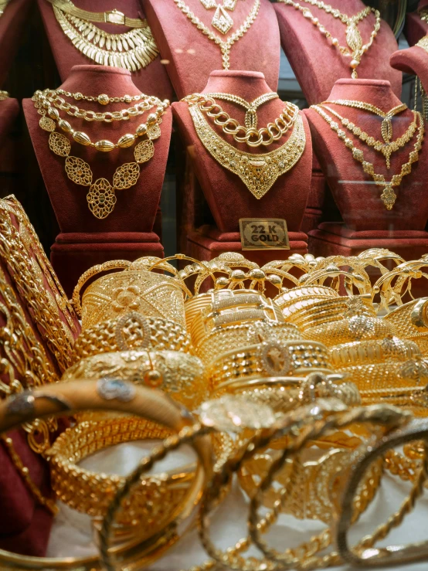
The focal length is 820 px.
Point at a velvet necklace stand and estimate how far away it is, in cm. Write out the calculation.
Location: (72, 197)
Endpoints: (100, 66), (101, 262)
Span in pixels = √((101 − 100)² + (262 − 66)²) = 196 px
Actual span ≈ 26.0 cm
Distance from the camera = focal length × actual span / span in pixels = 820 × 26.0 / 196 = 108.8 cm
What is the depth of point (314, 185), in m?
1.194
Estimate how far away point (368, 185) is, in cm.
116.7
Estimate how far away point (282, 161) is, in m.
1.160
